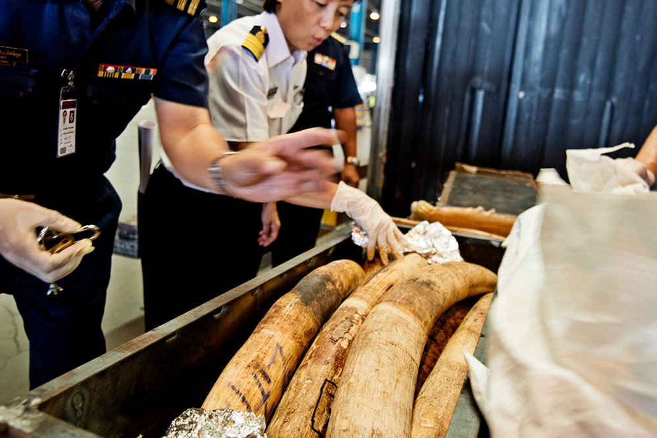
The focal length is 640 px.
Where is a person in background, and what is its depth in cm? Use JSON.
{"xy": [321, 112], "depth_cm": 194.2}
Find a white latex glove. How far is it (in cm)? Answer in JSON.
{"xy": [19, 233], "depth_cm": 88.6}
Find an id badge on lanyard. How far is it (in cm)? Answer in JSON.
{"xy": [67, 119], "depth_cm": 103.2}
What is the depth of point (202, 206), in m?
1.51
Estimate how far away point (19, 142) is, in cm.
101.1
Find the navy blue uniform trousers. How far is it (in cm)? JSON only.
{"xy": [192, 246], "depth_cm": 154.4}
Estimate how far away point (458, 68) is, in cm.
237.2
